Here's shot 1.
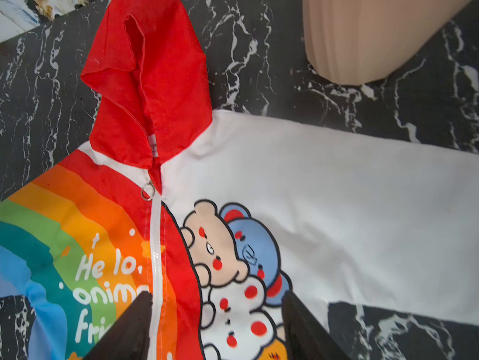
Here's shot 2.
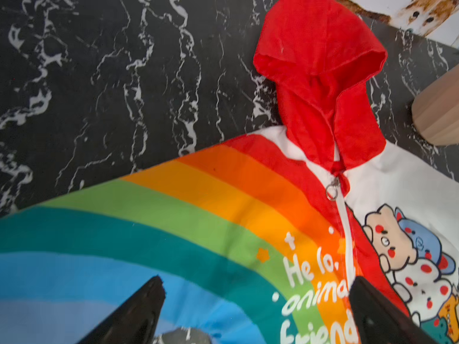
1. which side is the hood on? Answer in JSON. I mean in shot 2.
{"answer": "right"}
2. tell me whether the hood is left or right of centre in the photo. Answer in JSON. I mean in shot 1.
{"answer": "left"}
